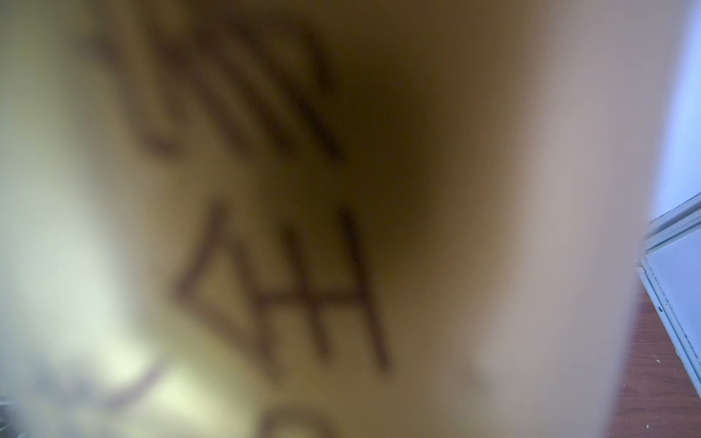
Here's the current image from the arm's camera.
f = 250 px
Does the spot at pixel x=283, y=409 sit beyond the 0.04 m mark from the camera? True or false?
true
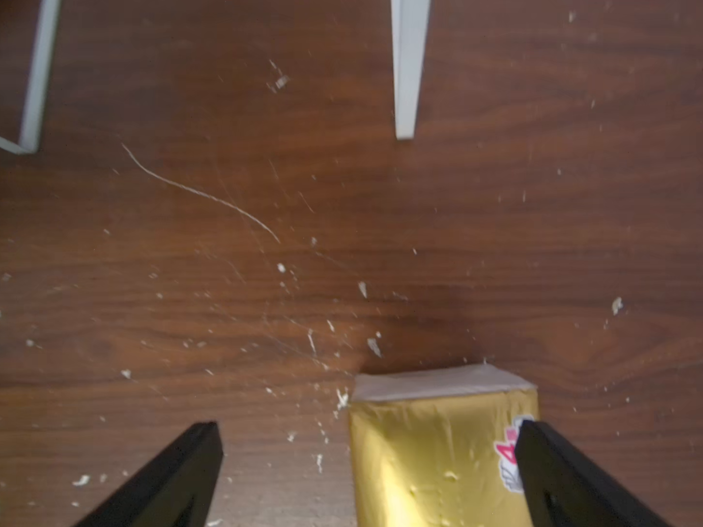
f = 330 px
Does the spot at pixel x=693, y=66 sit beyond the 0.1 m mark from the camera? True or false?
true
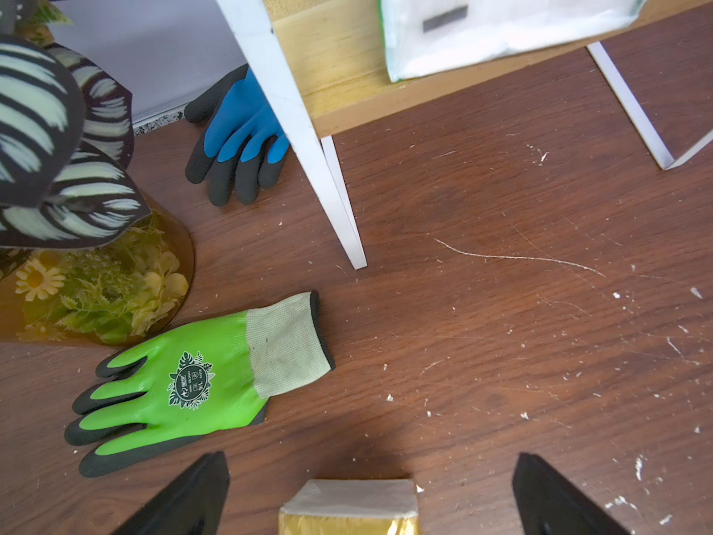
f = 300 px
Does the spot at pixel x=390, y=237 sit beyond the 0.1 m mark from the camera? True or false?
true
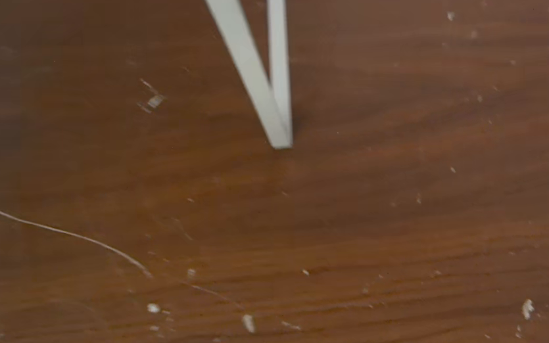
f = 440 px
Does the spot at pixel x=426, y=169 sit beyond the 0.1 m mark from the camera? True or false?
true
